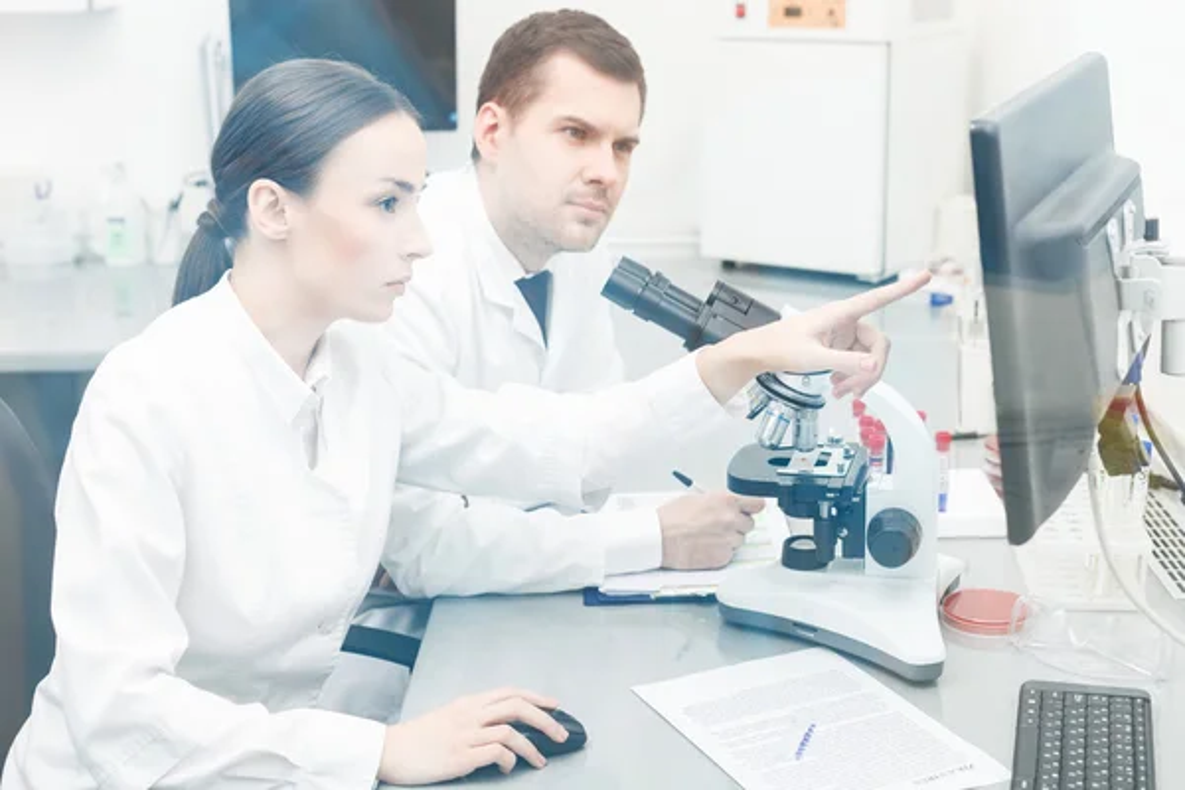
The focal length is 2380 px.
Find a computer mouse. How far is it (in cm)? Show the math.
Location: (546, 739)
Opposite edges: (510, 725), (587, 735)
Size in pixels = √((587 - 510)² + (735 - 725)²) = 78 px
Actual size ≈ 6.6 cm
Distance = focal length · actual size / size in pixels = 2380 · 6.6 / 78 = 201.4 cm
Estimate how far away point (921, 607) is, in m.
2.20
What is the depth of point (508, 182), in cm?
271.2
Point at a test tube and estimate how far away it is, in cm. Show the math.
Location: (943, 467)
Opposite edges: (943, 431), (943, 512)
Size in pixels = 512 - 431 = 81 px
Actual size ≈ 8.5 cm
Distance = focal length · actual size / size in pixels = 2380 · 8.5 / 81 = 249.8 cm
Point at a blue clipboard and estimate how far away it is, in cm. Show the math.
Location: (644, 599)
Opposite edges: (585, 597), (713, 599)
Size in pixels = √((713 - 585)² + (599 - 597)²) = 128 px
Actual size ≈ 12.6 cm
Distance = focal length · actual size / size in pixels = 2380 · 12.6 / 128 = 234.3 cm
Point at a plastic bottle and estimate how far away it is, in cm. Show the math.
Location: (123, 224)
Opposite edges: (119, 164), (127, 265)
Size in pixels = √((127 - 119)² + (265 - 164)²) = 101 px
Actual size ≈ 16.8 cm
Distance = focal length · actual size / size in pixels = 2380 · 16.8 / 101 = 395.9 cm
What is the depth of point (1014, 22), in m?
3.90
